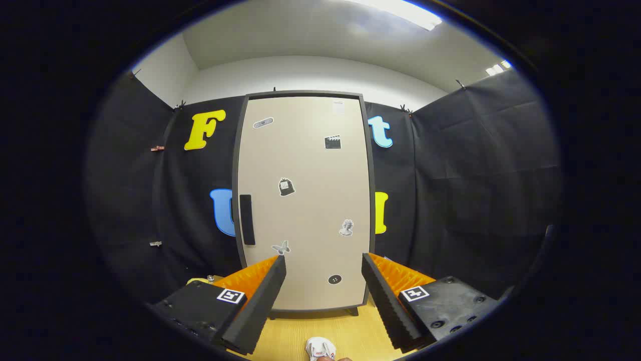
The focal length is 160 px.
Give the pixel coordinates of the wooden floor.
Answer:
(310, 331)

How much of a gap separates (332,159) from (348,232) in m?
0.217

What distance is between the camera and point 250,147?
1.202ft

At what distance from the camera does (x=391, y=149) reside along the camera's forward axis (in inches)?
40.67

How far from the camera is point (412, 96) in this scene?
47.58 inches

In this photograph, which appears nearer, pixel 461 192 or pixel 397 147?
pixel 461 192

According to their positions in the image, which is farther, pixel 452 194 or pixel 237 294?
pixel 452 194

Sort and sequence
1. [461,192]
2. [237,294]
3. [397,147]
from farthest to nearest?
[397,147]
[461,192]
[237,294]

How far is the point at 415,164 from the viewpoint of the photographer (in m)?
1.063

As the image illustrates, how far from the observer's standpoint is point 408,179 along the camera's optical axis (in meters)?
1.044

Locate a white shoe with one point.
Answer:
(320, 347)

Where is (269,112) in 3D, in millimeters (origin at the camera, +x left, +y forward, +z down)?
(148, 378, -227)

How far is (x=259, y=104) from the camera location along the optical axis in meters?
0.374

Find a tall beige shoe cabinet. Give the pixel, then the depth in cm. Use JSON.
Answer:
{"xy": [305, 200], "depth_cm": 38.6}

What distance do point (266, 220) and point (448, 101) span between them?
3.987 ft

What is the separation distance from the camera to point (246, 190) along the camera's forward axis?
0.360 metres

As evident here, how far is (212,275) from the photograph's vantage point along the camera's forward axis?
2.257 feet

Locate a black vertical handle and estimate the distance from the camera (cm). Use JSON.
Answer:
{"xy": [247, 219], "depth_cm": 35.3}

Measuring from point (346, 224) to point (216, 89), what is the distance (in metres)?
1.440

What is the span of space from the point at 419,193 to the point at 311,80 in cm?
127.2

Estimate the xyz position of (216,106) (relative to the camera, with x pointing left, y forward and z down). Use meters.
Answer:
(0.750, 0.820, -0.641)
